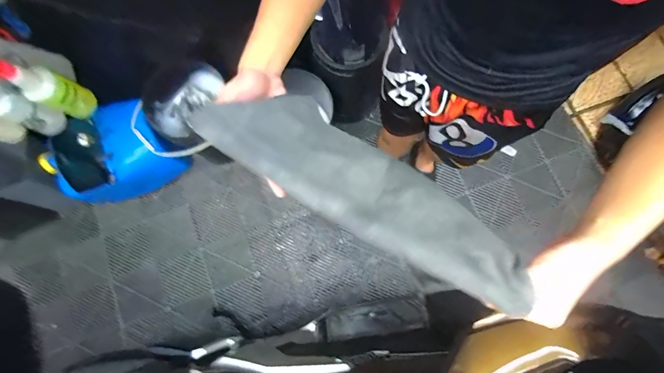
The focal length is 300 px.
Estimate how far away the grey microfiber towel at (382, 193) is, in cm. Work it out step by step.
Opposite edges: (210, 104), (531, 310)
Real size ~ 44.1 cm
Size in pixels = sqrt((531 - 210)**2 + (310 - 104)**2) = 381 px
Depth = focal length * real size / size in pixels = 300 * 44.1 / 381 = 34.7 cm
